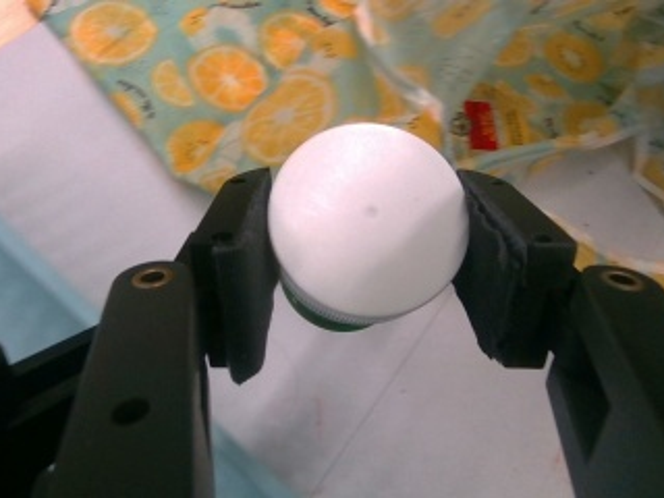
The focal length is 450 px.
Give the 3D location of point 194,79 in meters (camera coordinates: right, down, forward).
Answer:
(-0.084, -0.103, 0.272)

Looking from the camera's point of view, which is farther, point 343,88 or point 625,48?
point 625,48

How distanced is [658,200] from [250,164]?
27.9 cm

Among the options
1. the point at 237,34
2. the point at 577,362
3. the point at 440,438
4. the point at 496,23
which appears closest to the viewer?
the point at 577,362

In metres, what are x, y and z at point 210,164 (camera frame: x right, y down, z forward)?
(-0.063, -0.044, 0.233)

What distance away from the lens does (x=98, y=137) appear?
260 millimetres

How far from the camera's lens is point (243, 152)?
220mm

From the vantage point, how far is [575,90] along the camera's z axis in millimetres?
329

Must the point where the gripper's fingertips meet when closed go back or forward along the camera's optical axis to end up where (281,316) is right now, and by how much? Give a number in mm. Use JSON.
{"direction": "forward", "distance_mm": 130}

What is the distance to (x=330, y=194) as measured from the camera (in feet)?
0.276

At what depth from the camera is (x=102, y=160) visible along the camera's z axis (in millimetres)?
255

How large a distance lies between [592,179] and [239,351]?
0.304 metres

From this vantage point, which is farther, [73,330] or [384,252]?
[73,330]

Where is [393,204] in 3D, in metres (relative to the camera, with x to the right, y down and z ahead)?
(0.011, -0.008, 0.083)

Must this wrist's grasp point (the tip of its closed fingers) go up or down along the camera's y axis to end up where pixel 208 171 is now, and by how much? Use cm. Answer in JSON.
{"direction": "up", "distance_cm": 3.6}

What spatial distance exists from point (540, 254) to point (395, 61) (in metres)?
0.177

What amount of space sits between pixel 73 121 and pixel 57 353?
0.242 metres

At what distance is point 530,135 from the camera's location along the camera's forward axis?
0.299m

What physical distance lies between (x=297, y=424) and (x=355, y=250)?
0.539 feet

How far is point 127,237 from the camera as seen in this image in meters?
0.241

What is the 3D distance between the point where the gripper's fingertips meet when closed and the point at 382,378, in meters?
0.148

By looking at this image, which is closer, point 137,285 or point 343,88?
point 137,285

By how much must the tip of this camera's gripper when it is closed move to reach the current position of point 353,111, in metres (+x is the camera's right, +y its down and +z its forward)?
(0.006, -0.064, 0.116)

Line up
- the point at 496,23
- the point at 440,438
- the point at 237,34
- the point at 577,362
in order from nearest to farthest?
the point at 577,362 < the point at 496,23 < the point at 440,438 < the point at 237,34

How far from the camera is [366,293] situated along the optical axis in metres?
0.081

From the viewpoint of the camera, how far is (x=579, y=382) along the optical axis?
0.219 ft

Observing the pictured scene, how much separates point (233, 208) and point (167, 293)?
0.021 metres
